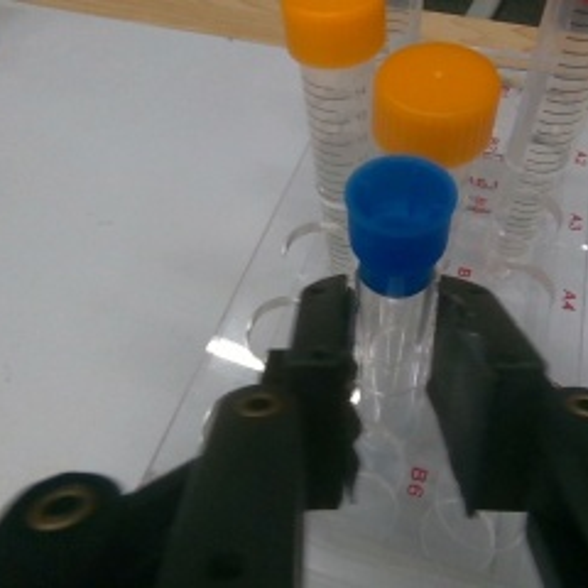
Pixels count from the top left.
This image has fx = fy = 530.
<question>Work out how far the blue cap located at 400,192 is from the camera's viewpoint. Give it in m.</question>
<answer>0.069m</answer>
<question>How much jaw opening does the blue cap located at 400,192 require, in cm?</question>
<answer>1.3cm</answer>
